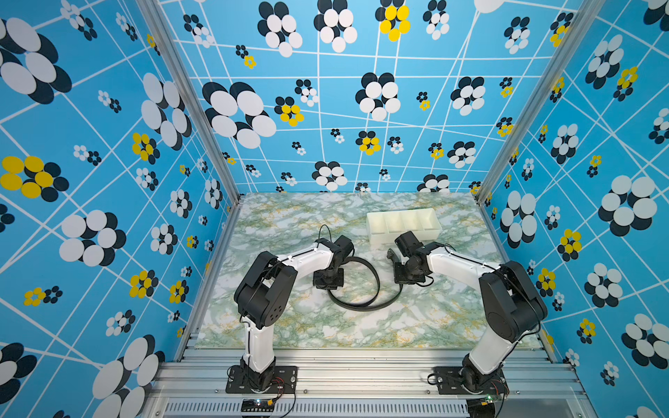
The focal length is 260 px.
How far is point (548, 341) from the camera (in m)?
0.862
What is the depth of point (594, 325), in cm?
71.0
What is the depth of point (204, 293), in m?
0.979
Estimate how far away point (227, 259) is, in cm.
102.2
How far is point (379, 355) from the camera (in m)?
0.824
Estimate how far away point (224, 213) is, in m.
1.179
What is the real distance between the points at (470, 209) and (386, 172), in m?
0.426
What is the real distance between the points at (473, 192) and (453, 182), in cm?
13.4
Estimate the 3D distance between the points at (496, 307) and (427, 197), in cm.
81.2
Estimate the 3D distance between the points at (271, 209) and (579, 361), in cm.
120.5
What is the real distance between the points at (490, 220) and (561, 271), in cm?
41.5
